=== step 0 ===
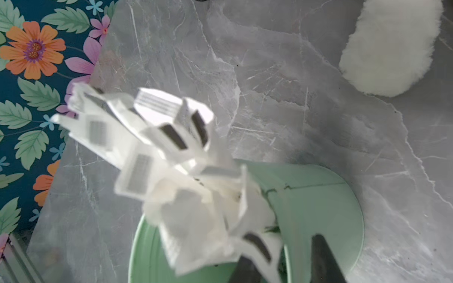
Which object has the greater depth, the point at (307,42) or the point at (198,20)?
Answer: The point at (198,20).
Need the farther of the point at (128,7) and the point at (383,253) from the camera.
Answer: The point at (128,7).
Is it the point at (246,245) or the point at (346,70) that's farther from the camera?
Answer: The point at (346,70).
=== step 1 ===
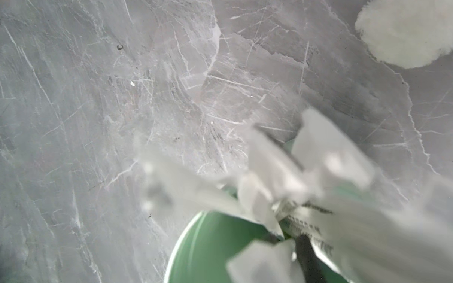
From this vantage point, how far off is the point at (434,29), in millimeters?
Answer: 146 millimeters.
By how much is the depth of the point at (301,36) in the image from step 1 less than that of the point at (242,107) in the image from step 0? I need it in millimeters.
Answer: 96 millimeters.
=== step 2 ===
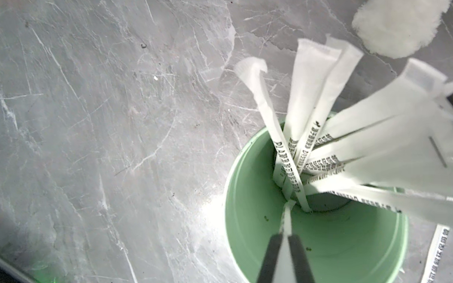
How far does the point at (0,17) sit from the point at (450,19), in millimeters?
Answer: 598 millimeters.
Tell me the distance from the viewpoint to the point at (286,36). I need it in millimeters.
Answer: 275 millimeters.
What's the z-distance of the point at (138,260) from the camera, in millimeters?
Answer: 373 millimeters.
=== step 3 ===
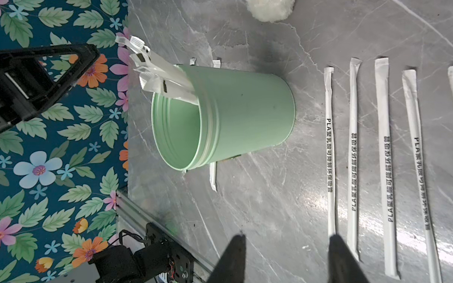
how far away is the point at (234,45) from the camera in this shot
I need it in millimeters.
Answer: 429 millimeters.
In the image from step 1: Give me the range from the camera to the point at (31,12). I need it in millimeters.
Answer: 359 millimeters.
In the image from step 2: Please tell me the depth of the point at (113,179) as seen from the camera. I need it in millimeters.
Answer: 377 millimeters.
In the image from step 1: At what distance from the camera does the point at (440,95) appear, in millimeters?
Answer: 186 millimeters.
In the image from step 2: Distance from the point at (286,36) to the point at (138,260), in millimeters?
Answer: 322 millimeters.
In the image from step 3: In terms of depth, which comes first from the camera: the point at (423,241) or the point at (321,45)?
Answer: The point at (423,241).
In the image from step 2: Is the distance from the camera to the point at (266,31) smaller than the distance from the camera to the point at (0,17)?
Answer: Yes.
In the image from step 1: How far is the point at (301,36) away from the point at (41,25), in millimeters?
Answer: 328 millimeters.
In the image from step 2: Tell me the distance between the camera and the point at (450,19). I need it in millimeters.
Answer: 211 millimeters.
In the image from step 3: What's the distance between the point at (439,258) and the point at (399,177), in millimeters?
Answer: 81 millimeters.
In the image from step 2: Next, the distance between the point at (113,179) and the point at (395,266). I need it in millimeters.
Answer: 341 millimeters.
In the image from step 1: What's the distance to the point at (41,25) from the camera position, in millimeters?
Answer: 355 millimeters.
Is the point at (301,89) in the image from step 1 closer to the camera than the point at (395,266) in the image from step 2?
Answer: No.
